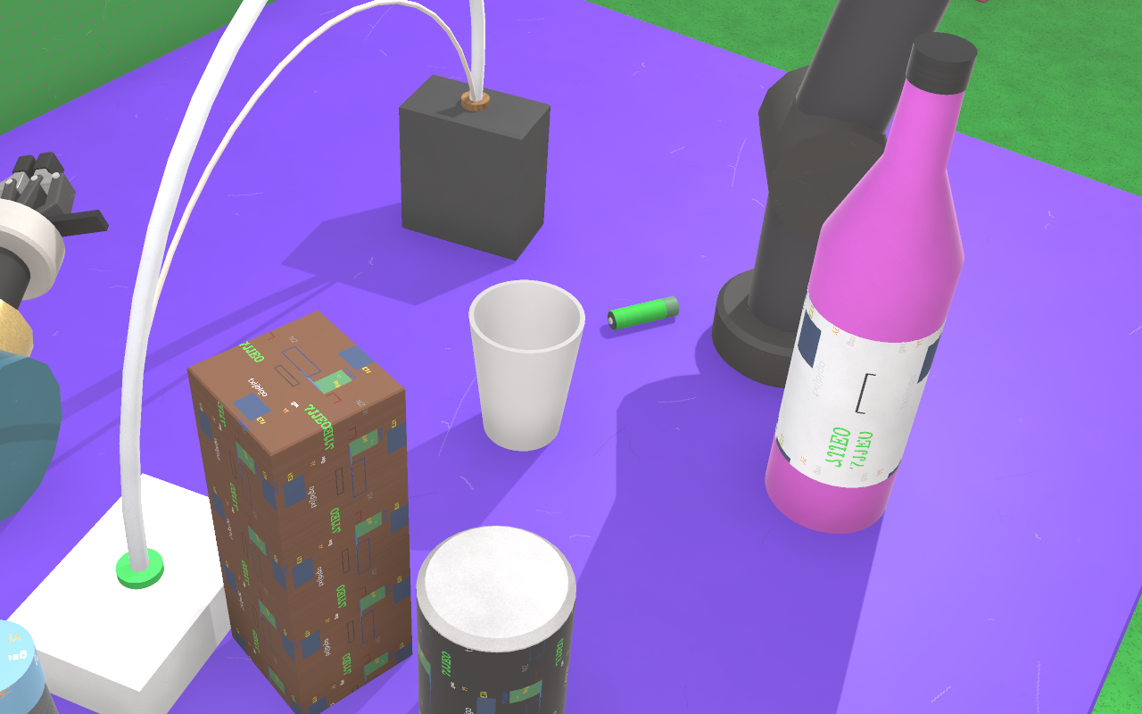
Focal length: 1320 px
the box seen at (309,507)–the battery seen at (643,312) distance: 15 inches.
the box seen at (309,507) depth value: 23 inches.
camera-nearest of the bottle seen at (874,310) and the can seen at (494,624): The can.
extra camera distance the point at (393,106) compared to the battery seen at (643,312): 8 inches.
the point at (137,432)/the point at (729,239) farther from lens: The point at (729,239).
